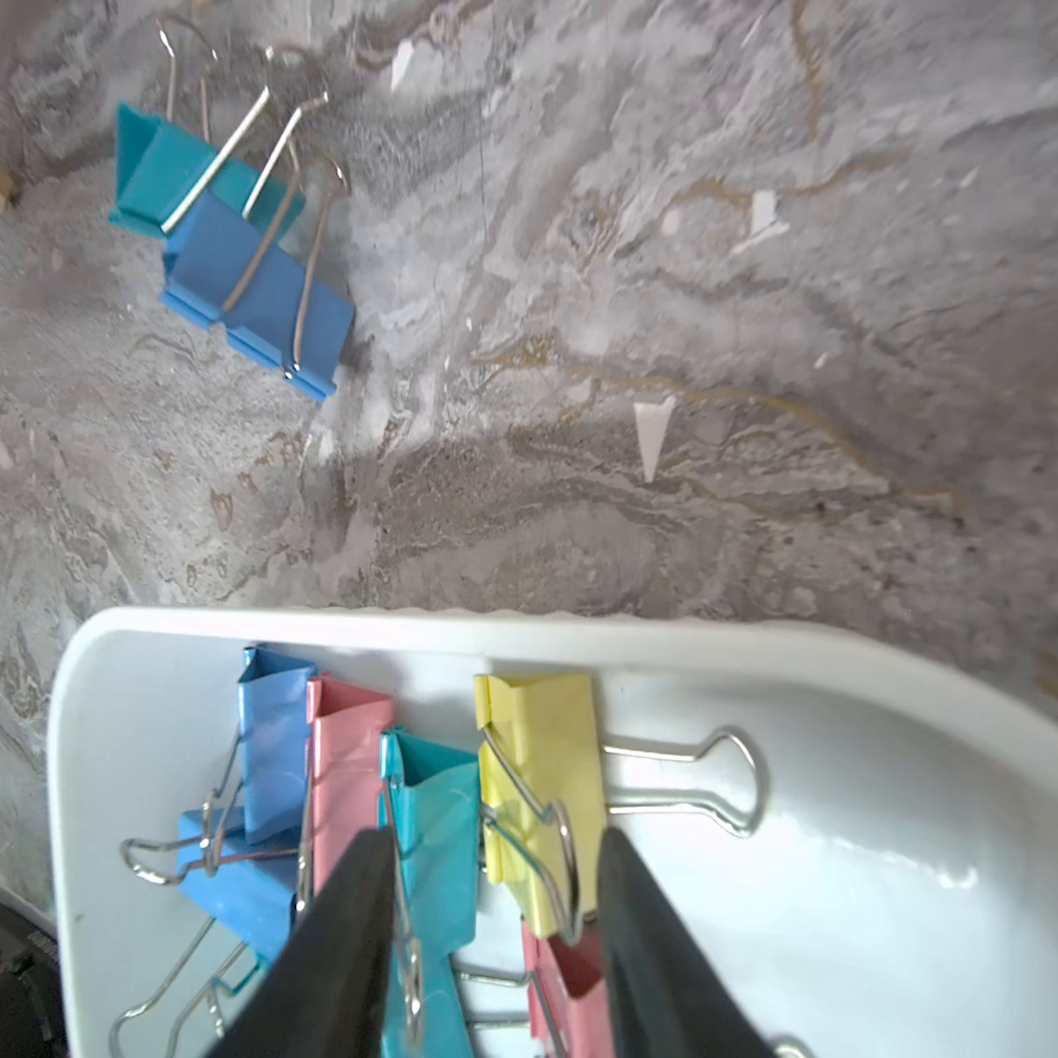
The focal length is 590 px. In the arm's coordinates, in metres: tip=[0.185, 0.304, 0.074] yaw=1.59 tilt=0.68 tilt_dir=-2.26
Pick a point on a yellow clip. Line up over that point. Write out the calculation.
Yellow clip: at (538, 711)
Spot straight below the gripper: (633, 728)
Offset right in the picture ≈ -0.016 m
Offset up in the picture ≈ 0.007 m
Picture right, in the arm's axes = (cos(yaw), sin(yaw)) = (cos(1.59), sin(1.59)) = (-0.019, 1.000)
Picture up, in the arm's axes = (-sin(yaw), cos(yaw)) = (-1.000, -0.019)
Move = offset right * picture right + offset up * picture up = -0.016 * (-0.019, 1.000) + 0.007 * (-1.000, -0.019) = (-0.007, -0.016) m
Goal = tip + move = (0.185, 0.304) + (-0.007, -0.016) = (0.178, 0.288) m
Length of the move = sqrt((-0.007)^2 + (-0.016)^2) = 0.017 m
Already lined up (within 0.02 m)? 0.017 < 0.02, so yes
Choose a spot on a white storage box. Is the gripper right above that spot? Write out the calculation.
White storage box: at (966, 897)
Spot straight below the gripper: (633, 728)
Offset right in the picture ≈ 0.068 m
Offset up in the picture ≈ -0.019 m
Picture right, in the arm's axes = (cos(yaw), sin(yaw)) = (cos(1.59), sin(1.59)) = (-0.019, 1.000)
Picture up, in the arm's axes = (-sin(yaw), cos(yaw)) = (-1.000, -0.019)
Move = offset right * picture right + offset up * picture up = 0.068 * (-0.019, 1.000) + (-0.019) * (-1.000, -0.019) = (0.018, 0.068) m
Goal = tip + move = (0.185, 0.304) + (0.018, 0.068) = (0.203, 0.372) m
Length of the move = sqrt(0.018^2 + 0.068^2) = 0.070 m
Lined up (within 0.02 m)? 0.070 >= 0.02, so no
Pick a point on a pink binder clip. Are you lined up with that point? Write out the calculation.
Pink binder clip: at (349, 714)
Spot straight below the gripper: (633, 728)
Offset right in the picture ≈ -0.075 m
Offset up in the picture ≈ -0.004 m
Picture right, in the arm's axes = (cos(yaw), sin(yaw)) = (cos(1.59), sin(1.59)) = (-0.019, 1.000)
Picture up, in the arm's axes = (-sin(yaw), cos(yaw)) = (-1.000, -0.019)
Move = offset right * picture right + offset up * picture up = -0.075 * (-0.019, 1.000) + (-0.004) * (-1.000, -0.019) = (0.005, -0.075) m
Goal = tip + move = (0.185, 0.304) + (0.005, -0.075) = (0.190, 0.229) m
Length of the move = sqrt(0.005^2 + (-0.075)^2) = 0.075 m
Lined up (within 0.02 m)? 0.075 >= 0.02, so no
